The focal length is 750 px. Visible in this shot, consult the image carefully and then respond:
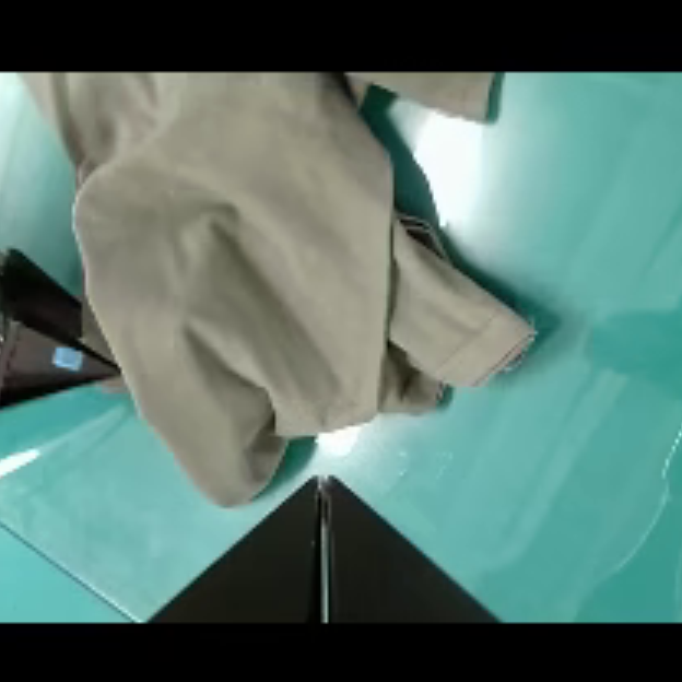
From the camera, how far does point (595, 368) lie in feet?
1.331

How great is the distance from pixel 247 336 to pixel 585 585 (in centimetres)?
23.3

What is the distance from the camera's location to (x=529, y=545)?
0.429 meters

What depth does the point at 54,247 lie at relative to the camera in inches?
19.42

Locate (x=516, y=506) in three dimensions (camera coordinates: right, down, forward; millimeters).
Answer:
(99, 94, 429)

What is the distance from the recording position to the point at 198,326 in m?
0.413

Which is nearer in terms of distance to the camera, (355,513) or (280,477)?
(355,513)

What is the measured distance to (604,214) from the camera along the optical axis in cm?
39.6

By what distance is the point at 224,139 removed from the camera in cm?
40.9

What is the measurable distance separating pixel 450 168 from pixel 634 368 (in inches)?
5.61

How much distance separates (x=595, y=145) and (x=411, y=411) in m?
0.165

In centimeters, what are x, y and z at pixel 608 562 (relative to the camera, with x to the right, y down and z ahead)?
(14.5, 12.1, 41.6)

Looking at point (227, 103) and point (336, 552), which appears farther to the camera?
point (227, 103)

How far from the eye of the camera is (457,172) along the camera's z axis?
0.418 metres

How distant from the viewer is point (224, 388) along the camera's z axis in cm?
42.6

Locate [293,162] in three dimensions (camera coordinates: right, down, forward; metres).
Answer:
(-0.025, -0.094, 0.402)

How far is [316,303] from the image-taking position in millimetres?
413

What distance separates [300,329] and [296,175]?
0.272ft

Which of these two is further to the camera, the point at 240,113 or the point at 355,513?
the point at 240,113

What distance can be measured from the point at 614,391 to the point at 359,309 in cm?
14.0

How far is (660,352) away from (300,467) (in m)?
0.216
